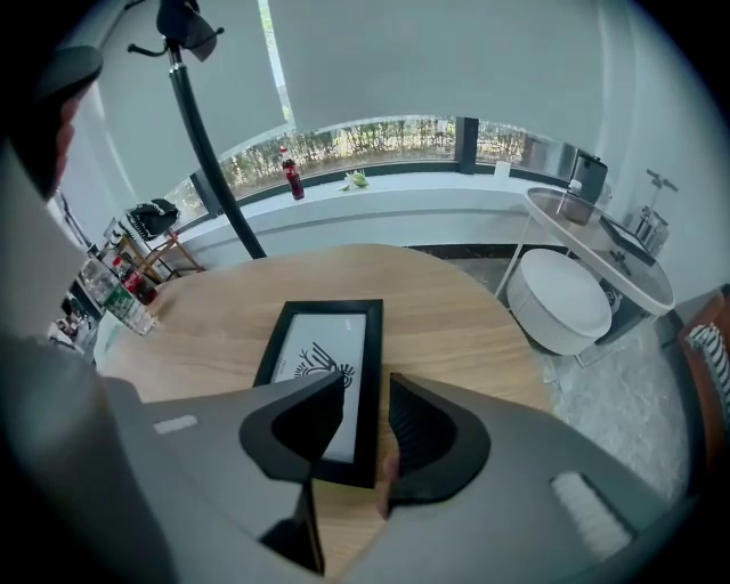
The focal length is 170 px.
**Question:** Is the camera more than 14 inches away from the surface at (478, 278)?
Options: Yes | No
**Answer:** Yes

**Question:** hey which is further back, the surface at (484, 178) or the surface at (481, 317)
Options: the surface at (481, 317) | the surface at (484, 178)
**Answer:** the surface at (484, 178)

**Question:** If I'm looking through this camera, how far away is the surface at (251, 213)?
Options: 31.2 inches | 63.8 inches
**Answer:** 31.2 inches

